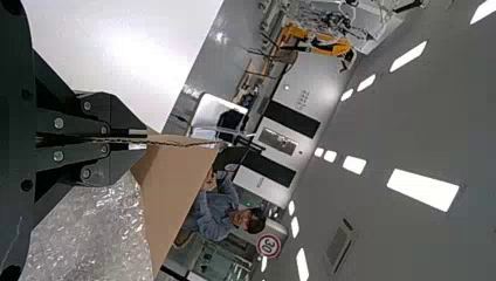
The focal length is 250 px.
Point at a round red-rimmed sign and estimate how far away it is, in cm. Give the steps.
Pixel: (269, 242)
Edges: (269, 234), (269, 258)
Size in pixels = 258 - 234 = 24 px
True size ≈ 45.8 cm
Distance from the camera = focal length · true size / size in pixels = 250 · 45.8 / 24 = 477.1 cm
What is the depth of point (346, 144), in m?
6.515
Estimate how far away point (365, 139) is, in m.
5.332
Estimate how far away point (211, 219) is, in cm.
182.8
